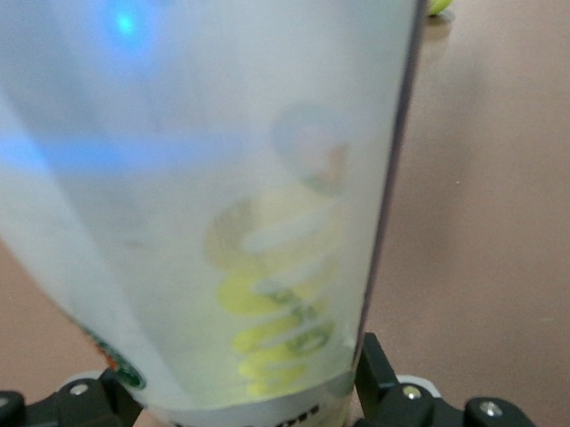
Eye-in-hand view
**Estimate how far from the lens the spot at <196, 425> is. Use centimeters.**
8.4 centimetres.

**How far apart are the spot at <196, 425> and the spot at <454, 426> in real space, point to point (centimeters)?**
6.9 centimetres.

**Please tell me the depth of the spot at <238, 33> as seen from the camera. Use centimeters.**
6.6 centimetres.

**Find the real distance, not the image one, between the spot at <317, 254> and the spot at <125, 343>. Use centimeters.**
4.0 centimetres.

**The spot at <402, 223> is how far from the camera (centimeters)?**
24.5 centimetres.

